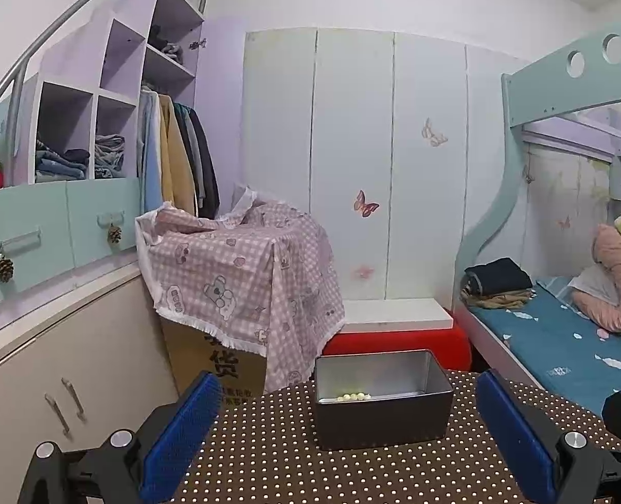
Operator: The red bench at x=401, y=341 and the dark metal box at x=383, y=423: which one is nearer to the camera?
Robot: That would be the dark metal box.
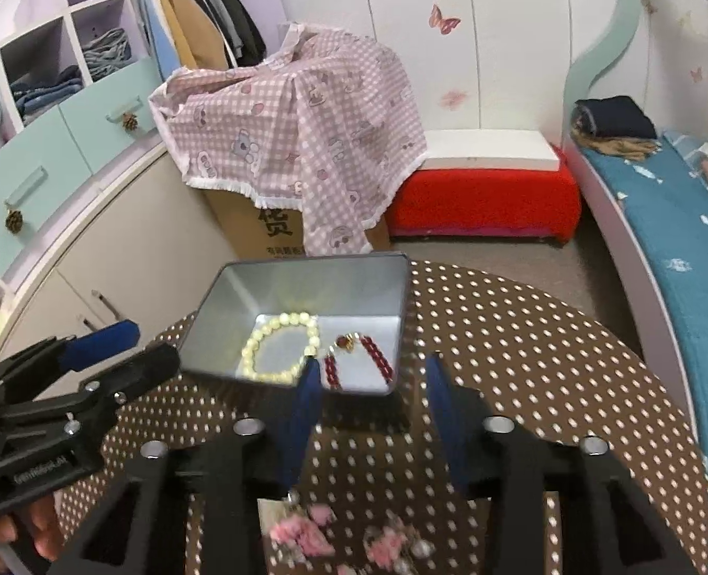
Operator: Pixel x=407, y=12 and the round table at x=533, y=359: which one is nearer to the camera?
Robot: That would be the round table at x=533, y=359.
